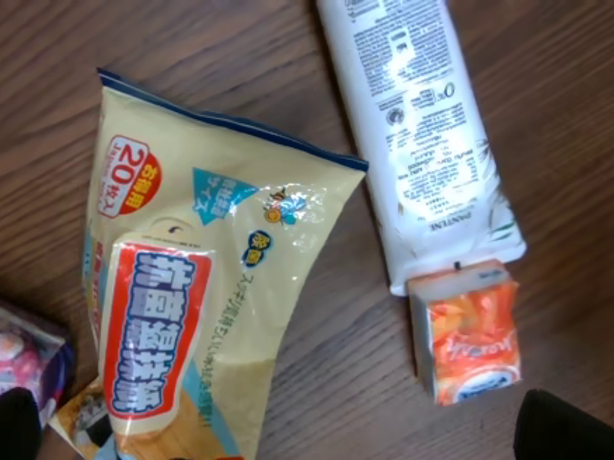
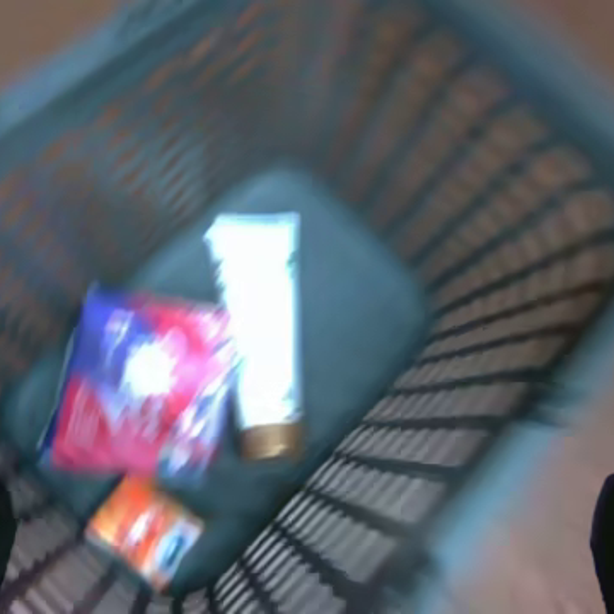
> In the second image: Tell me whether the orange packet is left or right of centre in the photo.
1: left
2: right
1: left
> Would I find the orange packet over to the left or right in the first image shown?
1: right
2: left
1: right
